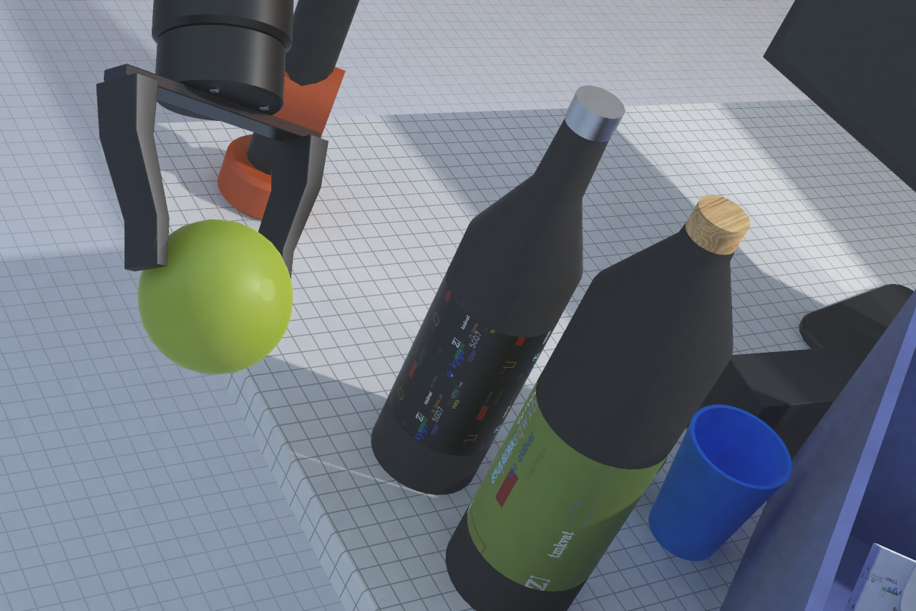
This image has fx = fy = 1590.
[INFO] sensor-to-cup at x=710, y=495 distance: 3.4 ft
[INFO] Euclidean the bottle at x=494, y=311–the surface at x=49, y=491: 3.1 ft
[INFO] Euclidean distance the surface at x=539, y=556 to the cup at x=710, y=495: 0.5 ft
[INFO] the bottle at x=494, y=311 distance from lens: 3.1 ft
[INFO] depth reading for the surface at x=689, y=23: 10.3 ft
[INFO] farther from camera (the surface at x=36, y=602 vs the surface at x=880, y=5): The surface at x=36, y=602
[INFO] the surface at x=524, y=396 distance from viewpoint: 3.8 ft
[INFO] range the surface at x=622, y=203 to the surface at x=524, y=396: 1.0 ft
